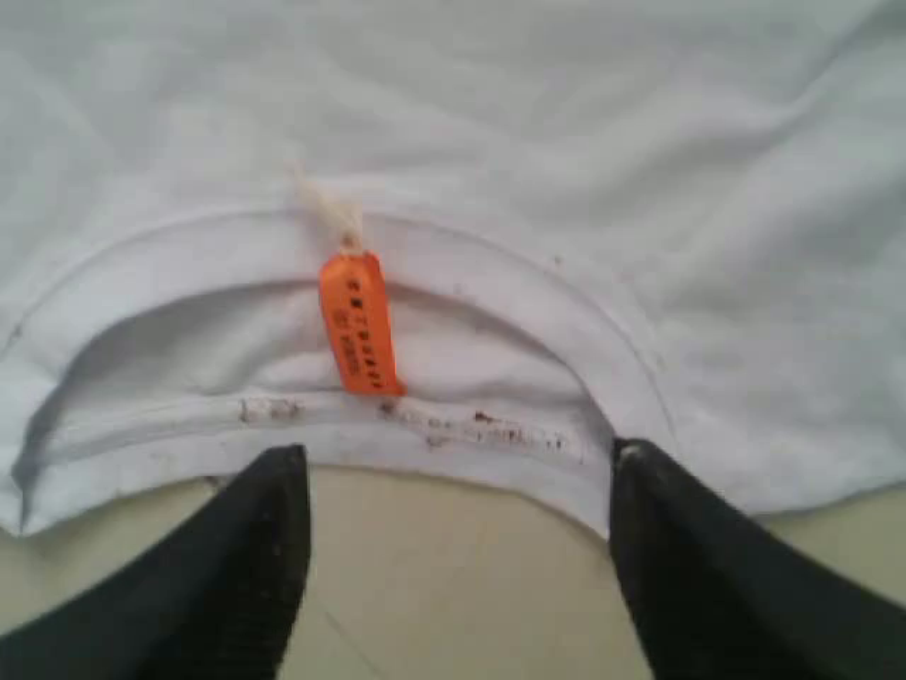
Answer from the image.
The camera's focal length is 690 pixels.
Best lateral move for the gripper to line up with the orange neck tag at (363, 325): left.
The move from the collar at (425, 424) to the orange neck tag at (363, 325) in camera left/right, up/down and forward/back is 0.015 metres to the left, 0.030 metres up and 0.028 metres back.
